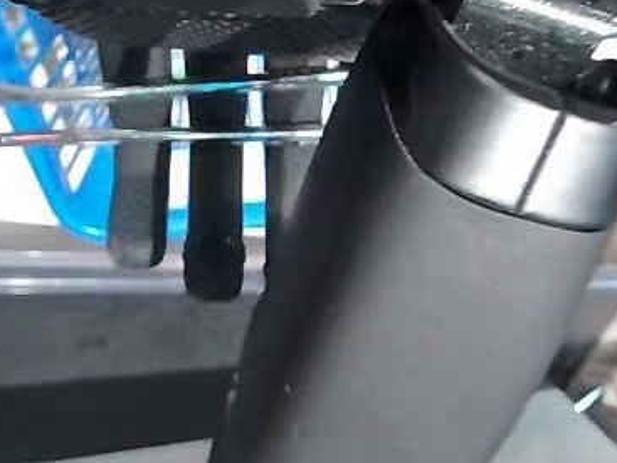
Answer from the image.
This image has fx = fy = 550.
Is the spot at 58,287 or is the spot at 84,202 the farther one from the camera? the spot at 58,287
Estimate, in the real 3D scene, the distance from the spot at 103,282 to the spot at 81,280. 0.024 meters
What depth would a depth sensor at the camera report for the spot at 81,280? 0.603 meters
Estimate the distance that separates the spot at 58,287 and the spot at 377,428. 0.592 meters
